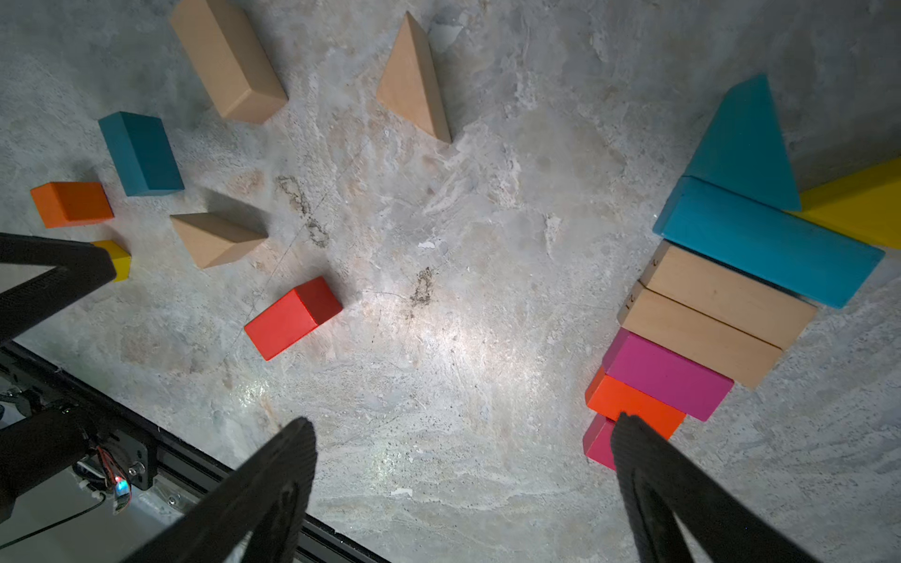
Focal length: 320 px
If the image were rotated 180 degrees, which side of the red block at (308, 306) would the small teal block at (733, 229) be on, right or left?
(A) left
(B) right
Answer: A
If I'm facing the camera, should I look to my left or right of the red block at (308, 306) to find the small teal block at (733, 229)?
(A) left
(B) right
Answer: A
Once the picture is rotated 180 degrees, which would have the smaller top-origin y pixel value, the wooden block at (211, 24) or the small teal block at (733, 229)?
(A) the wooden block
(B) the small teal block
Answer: B
